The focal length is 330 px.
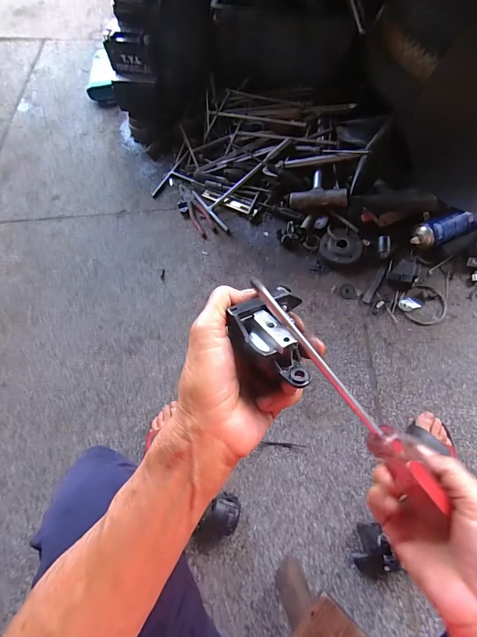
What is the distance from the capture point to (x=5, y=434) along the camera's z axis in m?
0.730

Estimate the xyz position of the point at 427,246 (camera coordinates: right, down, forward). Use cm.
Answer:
(45.4, -17.2, 79.9)

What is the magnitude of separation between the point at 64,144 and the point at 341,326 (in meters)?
1.073

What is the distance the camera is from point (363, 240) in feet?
2.737

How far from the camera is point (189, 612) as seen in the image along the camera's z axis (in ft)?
0.916

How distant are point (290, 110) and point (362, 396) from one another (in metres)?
0.824

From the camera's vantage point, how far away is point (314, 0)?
34.39 inches

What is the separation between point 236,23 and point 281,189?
482mm

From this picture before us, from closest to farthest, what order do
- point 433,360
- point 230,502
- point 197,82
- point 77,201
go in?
1. point 230,502
2. point 433,360
3. point 77,201
4. point 197,82

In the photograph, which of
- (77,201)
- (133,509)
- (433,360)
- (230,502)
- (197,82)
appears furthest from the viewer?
(197,82)

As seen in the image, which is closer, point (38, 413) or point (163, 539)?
point (163, 539)

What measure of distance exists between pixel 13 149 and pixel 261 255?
3.110 ft

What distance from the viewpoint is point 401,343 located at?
746mm

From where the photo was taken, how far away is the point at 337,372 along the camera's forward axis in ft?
2.402

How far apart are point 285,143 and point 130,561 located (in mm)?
969

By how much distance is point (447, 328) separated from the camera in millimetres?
753

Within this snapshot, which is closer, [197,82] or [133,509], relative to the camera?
[133,509]

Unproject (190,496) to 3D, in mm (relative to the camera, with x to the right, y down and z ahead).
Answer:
(-29, 109, 204)

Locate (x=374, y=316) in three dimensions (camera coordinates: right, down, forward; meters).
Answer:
(0.316, -0.006, 0.774)

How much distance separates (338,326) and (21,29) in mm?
1839

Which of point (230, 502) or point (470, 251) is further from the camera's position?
point (470, 251)

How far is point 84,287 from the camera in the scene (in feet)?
2.869

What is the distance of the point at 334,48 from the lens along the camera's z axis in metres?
0.923
